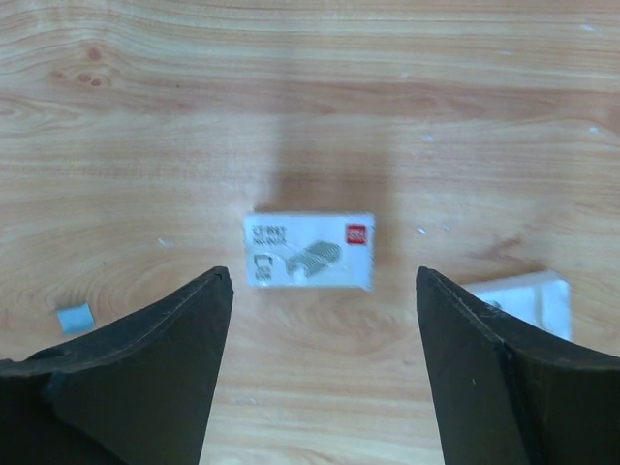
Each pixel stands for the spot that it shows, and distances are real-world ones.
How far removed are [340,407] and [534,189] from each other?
138 millimetres

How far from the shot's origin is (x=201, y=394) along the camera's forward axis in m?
0.11

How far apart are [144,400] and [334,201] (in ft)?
0.40

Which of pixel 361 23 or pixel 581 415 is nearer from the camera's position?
pixel 581 415

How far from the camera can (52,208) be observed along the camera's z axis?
193 millimetres

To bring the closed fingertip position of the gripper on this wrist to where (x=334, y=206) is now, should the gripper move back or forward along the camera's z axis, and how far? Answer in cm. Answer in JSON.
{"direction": "forward", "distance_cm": 3.5}

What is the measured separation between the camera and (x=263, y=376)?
0.21 m

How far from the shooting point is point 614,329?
188 millimetres

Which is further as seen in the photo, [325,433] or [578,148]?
[325,433]

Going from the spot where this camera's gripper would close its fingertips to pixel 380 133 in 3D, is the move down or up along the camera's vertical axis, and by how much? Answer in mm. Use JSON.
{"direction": "up", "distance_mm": 59}

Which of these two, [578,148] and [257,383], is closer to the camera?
[578,148]

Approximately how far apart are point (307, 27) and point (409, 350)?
5.94 inches

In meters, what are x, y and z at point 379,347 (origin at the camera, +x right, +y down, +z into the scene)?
(0.033, 0.055, 0.198)

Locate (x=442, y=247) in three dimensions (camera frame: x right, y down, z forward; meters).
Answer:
(0.060, 0.007, 0.185)

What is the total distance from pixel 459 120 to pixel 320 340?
11.8cm

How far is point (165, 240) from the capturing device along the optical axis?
19.3cm

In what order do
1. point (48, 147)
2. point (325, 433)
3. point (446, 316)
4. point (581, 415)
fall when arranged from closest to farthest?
point (581, 415)
point (446, 316)
point (48, 147)
point (325, 433)

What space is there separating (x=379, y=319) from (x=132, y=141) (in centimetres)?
13.7

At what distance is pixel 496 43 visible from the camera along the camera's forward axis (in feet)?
0.54

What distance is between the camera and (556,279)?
0.560 ft

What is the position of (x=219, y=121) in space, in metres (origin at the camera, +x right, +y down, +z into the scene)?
(-0.039, -0.048, 0.179)

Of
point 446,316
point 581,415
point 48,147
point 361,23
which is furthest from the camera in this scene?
point 48,147

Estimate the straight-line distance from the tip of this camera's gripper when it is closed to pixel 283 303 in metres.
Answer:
0.05

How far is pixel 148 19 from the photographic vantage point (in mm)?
172

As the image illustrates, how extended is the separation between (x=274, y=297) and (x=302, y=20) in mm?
121

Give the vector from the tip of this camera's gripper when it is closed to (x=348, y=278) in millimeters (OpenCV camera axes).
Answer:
(17, 2, 22)

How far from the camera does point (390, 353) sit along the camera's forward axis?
0.20 metres
